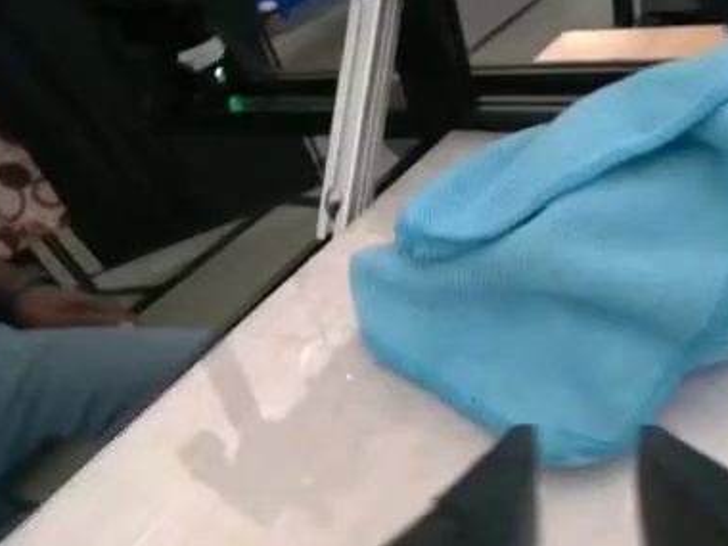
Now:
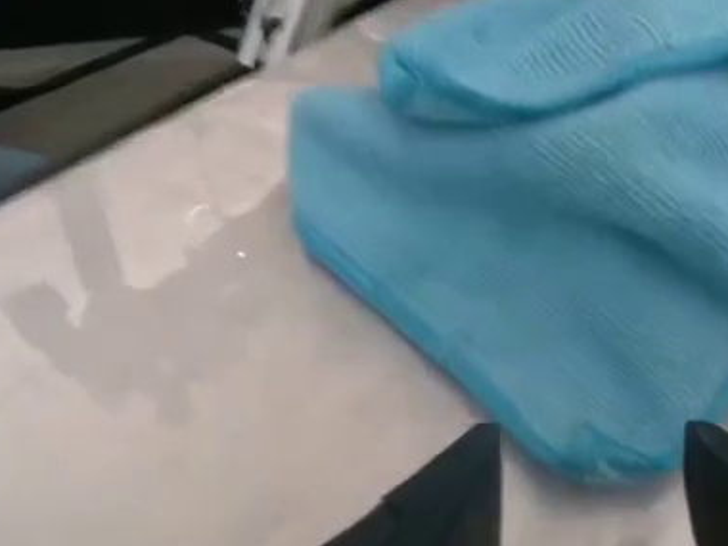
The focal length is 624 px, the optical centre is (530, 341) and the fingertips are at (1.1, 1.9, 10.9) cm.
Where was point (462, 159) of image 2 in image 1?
[457, 276]
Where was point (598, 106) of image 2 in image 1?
[530, 223]
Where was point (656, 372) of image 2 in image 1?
[606, 386]
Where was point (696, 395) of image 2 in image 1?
[636, 396]
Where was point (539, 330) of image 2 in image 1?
[527, 375]
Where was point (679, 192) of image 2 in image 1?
[594, 265]
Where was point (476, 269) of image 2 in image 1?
[480, 344]
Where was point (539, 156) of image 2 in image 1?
[500, 263]
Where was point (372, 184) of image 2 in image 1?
[406, 304]
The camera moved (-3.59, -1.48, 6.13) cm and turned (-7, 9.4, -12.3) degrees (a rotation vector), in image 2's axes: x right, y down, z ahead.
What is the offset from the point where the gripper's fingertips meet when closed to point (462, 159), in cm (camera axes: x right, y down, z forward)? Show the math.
Same point in image 1: (457, 276)
Lens distortion: small
With the camera's turn undone = (457, 276) rotated by (7, -9.4, 12.3) degrees = (373, 168)
Parallax in x = 373 - 462 = -89 px
Pixels from centre = 373 - 530 = -157 px
Depth = (focal length * move right - pixels from centre * move ahead) / parallax = (624 * (-3.59) - (-157) * 6.13) / (-89) = (-2240.16 - (-962.41)) / (-89) = -1277.75 / (-89) = 14.4 cm
Right of the camera = (x - centre x) * depth / focal length = (462 - 530) * 14.4 / 624 = -1.6 cm
Down from the camera = (y - centre y) * depth / focal length = (159 - 341) * 14.4 / 624 = -4.2 cm
Offset = (right, down, depth) - fingertips = (-1.6, -4.2, 14.4) - (1.1, 1.9, 10.9) = (-2.7, -6.1, 3.5) cm
Between the fingers? no
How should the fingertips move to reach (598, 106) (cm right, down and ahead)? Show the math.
Same point in image 1: (530, 223)
Lens distortion: small
With the camera's turn undone = (530, 223) rotated by (7, -9.4, 12.3) degrees = (461, 132)
Parallax in x = 461 - 598 = -137 px
Pixels from centre = 461 - 530 = -69 px
Depth = (focal length * move right - pixels from centre * move ahead) / parallax = (624 * (-3.59) - (-69) * 6.13) / (-137) = (-2240.16 - (-422.97)) / (-137) = -1817.19 / (-137) = 13.3 cm
Right of the camera = (x - centre x) * depth / focal length = (598 - 530) * 13.3 / 624 = 1.4 cm
Down from the camera = (y - centre y) * depth / focal length = (106 - 341) * 13.3 / 624 = -5.0 cm
Offset = (right, down, depth) - fingertips = (1.4, -5.0, 13.3) - (1.1, 1.9, 10.9) = (0.3, -6.9, 2.4) cm
Between the fingers? no
